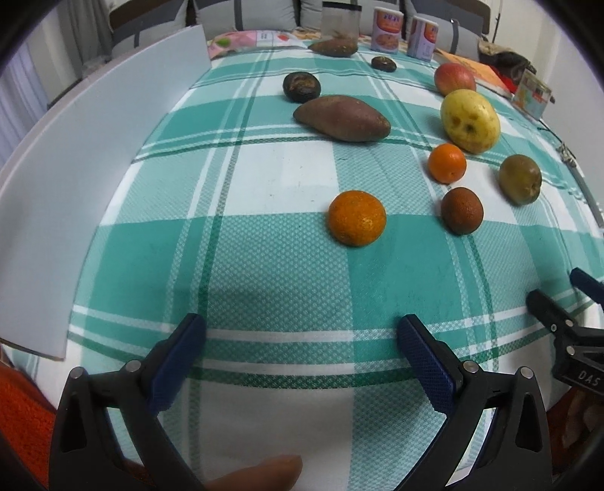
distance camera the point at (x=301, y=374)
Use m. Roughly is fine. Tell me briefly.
About 0.10 metres from the camera.

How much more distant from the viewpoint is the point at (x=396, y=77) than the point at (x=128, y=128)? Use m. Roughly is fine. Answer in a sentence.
It's 0.10 metres farther away.

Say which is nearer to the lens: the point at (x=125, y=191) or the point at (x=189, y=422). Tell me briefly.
Looks like the point at (x=189, y=422).

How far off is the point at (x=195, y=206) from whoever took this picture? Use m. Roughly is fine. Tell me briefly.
Depth: 0.15 metres.

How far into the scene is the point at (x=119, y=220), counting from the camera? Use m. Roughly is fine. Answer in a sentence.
I'd estimate 0.15 metres.

